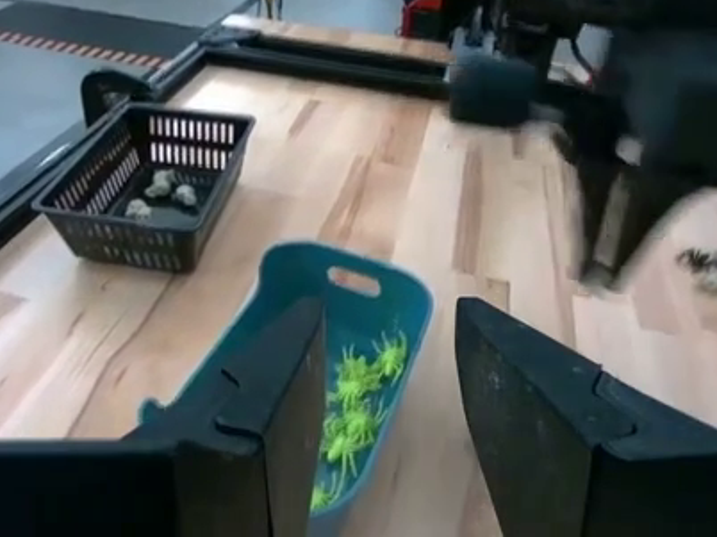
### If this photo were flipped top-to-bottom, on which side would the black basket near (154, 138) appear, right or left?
Left

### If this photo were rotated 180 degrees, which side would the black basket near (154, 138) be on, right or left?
Right

